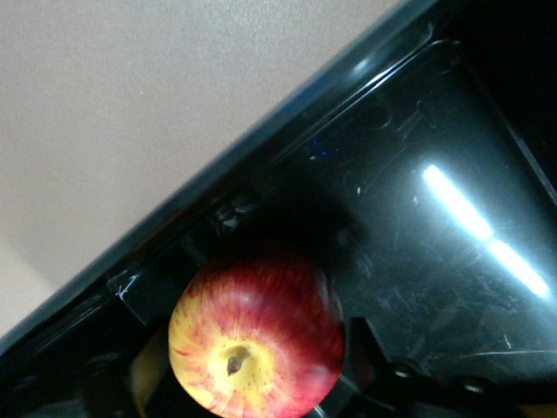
Question: Depth to point (541, 84), please.
Answer: 14.1 centimetres.

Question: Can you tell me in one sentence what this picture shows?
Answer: A red and yellow apple sits in a glossy, scratched black tray between the dark jaws of a gripper, with a plain beige surface beyond the tray's edge.

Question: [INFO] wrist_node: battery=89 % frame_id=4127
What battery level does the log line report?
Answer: The log line reports a battery level of 89 %.

Question: Depth estimate for the red apple at (257, 340), please.
Answer: 11.7 centimetres.

Question: Tell me if point (191, 335) is nearer to the camera than 6 centimetres. (Y/N)
Answer: N.

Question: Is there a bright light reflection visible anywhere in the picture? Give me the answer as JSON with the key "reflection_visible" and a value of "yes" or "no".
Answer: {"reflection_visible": "yes"}

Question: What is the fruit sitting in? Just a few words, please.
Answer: A shiny black tray

